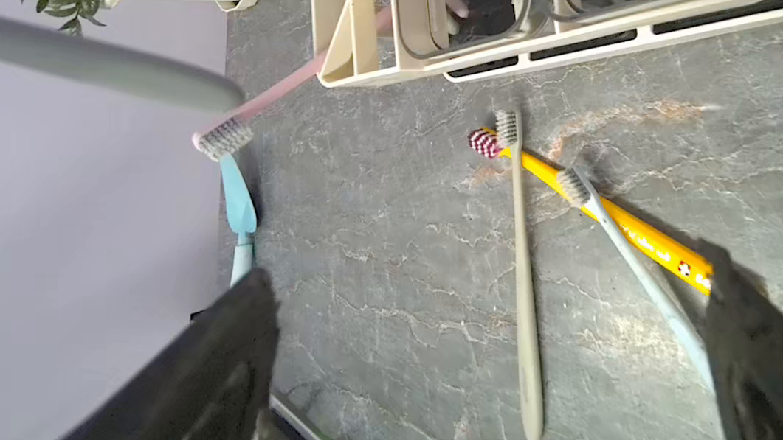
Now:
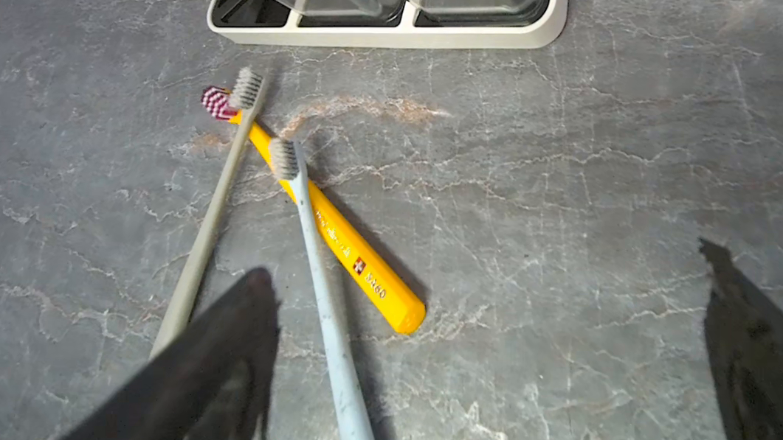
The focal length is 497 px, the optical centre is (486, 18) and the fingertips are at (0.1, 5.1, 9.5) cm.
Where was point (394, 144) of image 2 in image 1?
[669, 146]
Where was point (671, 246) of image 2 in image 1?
out of view
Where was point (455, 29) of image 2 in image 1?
[703, 27]
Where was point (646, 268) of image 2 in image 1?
out of view
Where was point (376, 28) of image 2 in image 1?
[612, 45]
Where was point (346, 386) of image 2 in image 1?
[710, 368]
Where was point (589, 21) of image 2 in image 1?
out of view
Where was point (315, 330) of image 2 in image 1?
[659, 323]
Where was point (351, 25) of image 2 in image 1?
[585, 48]
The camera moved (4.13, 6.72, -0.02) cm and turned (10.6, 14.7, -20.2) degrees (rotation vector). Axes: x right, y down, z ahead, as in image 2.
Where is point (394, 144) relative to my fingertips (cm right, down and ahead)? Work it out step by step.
Match in image 1: (669, 146)
Lens distortion: small
Corrected for the turn = (669, 146) rotated by (-10.6, -14.7, 20.2) degrees = (472, 276)
Shift in y = 276 - 144 = 132 px
Pixels from centre = 276 - 18 = 258 px
Depth = (focal length * move down - pixels from centre * move ahead) / shift = (497 * 6.72 - 258 * (-0.02)) / 132 = (3339.84 - (-5.16)) / 132 = 3345 / 132 = 25.3 cm
Right of the camera: about -4.7 cm
Down from the camera: about 6.0 cm
Offset = (right, down, depth) - fingertips = (-4.7, 6.0, 25.3) - (0.1, 5.1, 9.5) = (-4.8, 0.9, 15.8) cm
Between the fingers? no
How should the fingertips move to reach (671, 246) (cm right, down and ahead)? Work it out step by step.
Match in image 1: out of view, so can't triangulate
Depth by eye: about 19.2 cm
Right of the camera: about 7.2 cm
Down from the camera: about 8.2 cm
Offset = (right, down, depth) - fingertips = (7.2, 8.2, 19.2) - (0.1, 5.1, 9.5) = (7.1, 3.1, 9.7) cm
Between the fingers? no
